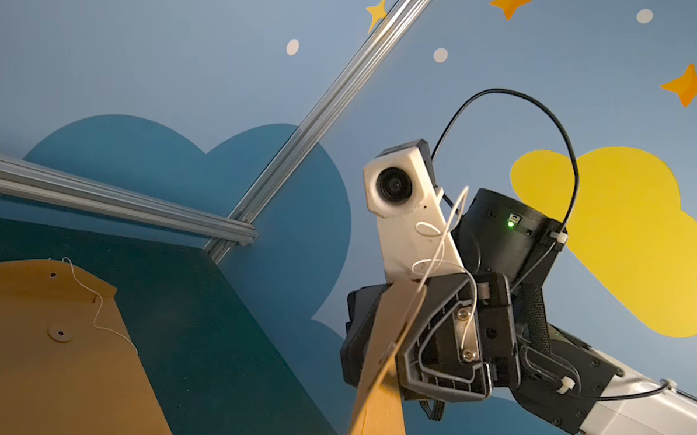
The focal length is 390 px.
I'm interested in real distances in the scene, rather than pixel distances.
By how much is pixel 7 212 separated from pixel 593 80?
0.855 m

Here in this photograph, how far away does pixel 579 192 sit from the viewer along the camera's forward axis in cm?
64.9

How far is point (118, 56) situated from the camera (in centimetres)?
48.0

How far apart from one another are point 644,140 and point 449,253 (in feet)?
1.865

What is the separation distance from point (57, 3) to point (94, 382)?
36.3 cm

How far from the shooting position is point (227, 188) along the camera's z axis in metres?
0.762

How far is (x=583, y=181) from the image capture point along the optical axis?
2.131 feet

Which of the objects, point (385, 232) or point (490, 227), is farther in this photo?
point (490, 227)

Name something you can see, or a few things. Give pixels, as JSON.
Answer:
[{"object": "bag", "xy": [375, 434]}]

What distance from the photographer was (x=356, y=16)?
2.334ft

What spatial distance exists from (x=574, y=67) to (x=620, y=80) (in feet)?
0.228

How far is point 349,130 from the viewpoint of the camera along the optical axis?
0.792 meters

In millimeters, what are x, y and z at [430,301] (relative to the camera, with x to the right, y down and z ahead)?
(46, 46, 222)

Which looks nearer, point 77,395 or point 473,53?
point 77,395

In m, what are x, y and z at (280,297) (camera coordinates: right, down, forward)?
(-0.142, 0.158, 0.787)

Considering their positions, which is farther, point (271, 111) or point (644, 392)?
point (271, 111)

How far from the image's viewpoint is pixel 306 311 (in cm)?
76.4

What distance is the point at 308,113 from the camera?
78.4 cm
